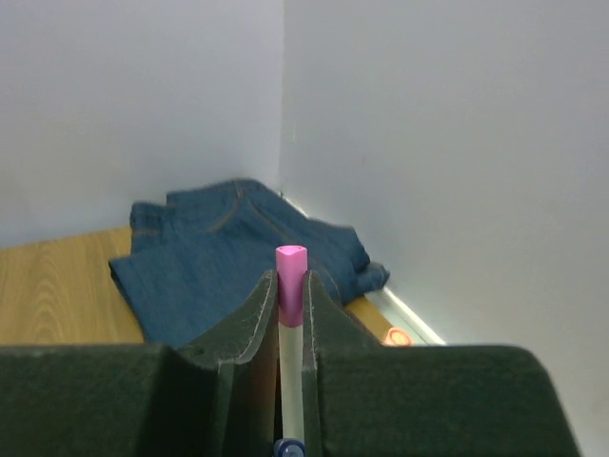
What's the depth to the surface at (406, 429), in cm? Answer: 2.9 centimetres
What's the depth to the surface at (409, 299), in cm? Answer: 41.2 centimetres
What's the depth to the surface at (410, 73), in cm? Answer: 35.3 centimetres
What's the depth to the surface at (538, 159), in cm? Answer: 26.3 centimetres
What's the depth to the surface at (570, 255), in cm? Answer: 25.5 centimetres
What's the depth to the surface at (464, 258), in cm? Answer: 33.7 centimetres
